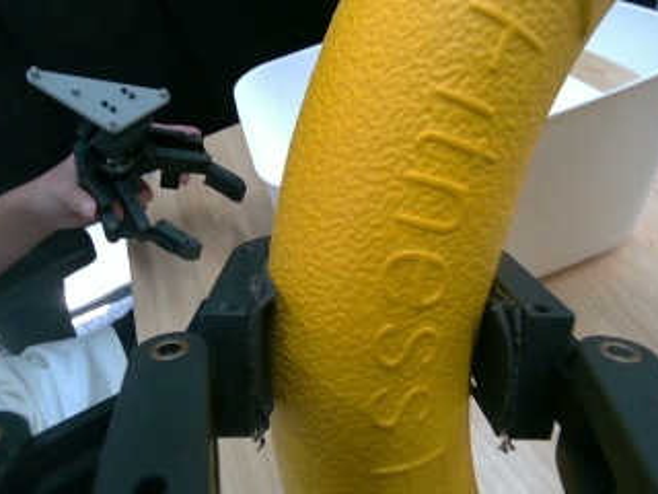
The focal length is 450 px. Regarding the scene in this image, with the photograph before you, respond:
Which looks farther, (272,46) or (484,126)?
(272,46)

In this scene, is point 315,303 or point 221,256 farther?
point 221,256

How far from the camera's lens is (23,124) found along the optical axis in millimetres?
1134

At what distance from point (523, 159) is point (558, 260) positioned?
0.27 m

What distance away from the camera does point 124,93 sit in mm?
334

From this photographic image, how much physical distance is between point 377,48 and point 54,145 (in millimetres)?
1368

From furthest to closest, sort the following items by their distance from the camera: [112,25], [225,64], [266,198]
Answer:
[225,64], [112,25], [266,198]

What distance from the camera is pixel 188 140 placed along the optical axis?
0.41 meters

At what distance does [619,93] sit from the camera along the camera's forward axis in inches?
8.56

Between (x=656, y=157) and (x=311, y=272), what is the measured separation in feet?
0.91

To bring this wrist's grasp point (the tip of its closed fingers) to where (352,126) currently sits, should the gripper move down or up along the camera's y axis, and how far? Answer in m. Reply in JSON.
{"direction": "up", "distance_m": 0.025}

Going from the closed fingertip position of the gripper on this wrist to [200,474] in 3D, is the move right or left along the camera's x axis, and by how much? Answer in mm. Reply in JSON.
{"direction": "left", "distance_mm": 23}

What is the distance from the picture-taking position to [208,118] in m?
1.33

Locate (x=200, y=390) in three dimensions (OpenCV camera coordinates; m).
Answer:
(-0.018, 0.020, 0.061)

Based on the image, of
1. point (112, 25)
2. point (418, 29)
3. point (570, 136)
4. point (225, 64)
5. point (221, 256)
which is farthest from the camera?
point (225, 64)

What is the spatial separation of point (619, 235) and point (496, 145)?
300mm

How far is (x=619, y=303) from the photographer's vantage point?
0.30 meters

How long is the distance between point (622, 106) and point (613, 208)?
8.6 centimetres

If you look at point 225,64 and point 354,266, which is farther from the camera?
point 225,64

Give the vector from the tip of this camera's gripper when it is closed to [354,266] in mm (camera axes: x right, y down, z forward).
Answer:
(-5, -3, -41)

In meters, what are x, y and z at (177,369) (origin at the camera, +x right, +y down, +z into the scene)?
(-0.022, 0.018, 0.065)

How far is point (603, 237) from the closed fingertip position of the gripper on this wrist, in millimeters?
266

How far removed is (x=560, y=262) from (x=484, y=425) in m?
0.13

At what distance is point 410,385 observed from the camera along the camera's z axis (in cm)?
7.6

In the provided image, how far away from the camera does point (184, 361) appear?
6.7 cm

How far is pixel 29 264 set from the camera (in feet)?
1.66

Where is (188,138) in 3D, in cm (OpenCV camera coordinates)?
(-12.8, -9.8, 40.5)
